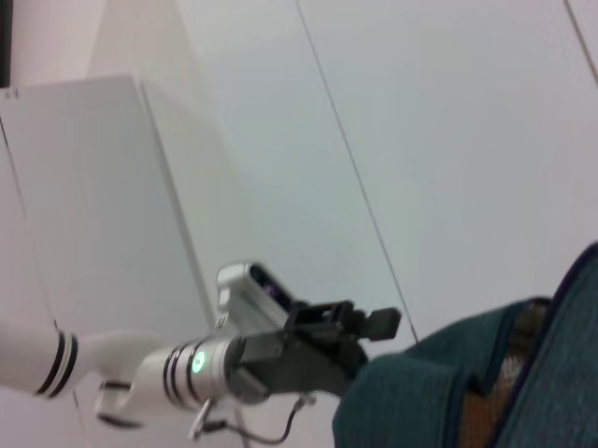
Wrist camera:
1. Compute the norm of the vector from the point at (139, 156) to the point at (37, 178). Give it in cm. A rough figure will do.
They're about 24 cm apart.
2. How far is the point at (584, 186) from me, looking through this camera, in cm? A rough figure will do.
54 cm, roughly.
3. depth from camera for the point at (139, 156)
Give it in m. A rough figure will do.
I'd say 1.42 m.
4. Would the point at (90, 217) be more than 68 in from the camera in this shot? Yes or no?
No
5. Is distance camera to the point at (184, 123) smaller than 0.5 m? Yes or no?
No
